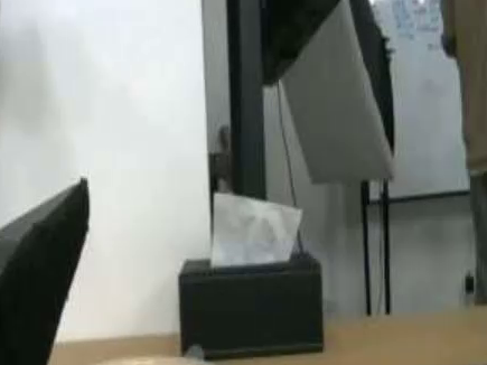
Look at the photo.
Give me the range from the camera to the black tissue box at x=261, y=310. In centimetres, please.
74.7cm.

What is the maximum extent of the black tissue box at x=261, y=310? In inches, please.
7.6in.

